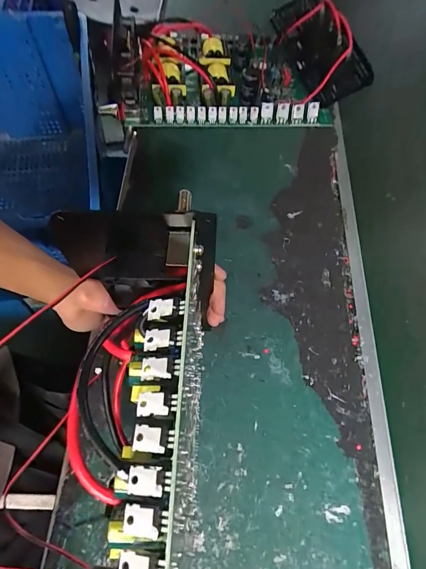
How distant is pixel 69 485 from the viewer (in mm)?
283

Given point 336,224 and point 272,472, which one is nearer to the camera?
point 272,472

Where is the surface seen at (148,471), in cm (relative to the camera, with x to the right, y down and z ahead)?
(-2.5, 7.3, 13.5)

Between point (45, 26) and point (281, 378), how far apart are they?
852mm

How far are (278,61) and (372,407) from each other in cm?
51.0

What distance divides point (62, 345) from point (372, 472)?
0.427m

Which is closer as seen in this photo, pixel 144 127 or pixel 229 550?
pixel 229 550

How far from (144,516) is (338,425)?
0.238 metres

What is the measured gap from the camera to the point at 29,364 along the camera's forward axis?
1.682 feet

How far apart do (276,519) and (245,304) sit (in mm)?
190

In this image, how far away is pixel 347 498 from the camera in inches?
11.37

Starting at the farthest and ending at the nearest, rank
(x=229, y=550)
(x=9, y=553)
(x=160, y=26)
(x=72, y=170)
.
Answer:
1. (x=72, y=170)
2. (x=160, y=26)
3. (x=9, y=553)
4. (x=229, y=550)

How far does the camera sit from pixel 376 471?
304 mm

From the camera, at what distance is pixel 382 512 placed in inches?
11.39

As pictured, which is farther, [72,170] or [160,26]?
[72,170]

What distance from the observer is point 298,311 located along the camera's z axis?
0.367 meters

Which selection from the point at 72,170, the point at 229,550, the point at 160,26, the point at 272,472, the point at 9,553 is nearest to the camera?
the point at 229,550

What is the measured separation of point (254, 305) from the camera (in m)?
0.364

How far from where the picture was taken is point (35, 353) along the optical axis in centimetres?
51.3

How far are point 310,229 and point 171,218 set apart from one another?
0.275 metres

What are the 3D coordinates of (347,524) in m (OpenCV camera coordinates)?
(0.111, 0.197, 0.281)

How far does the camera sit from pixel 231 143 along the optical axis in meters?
0.478

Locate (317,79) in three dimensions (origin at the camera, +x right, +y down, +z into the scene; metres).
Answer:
(0.159, -0.309, 0.534)
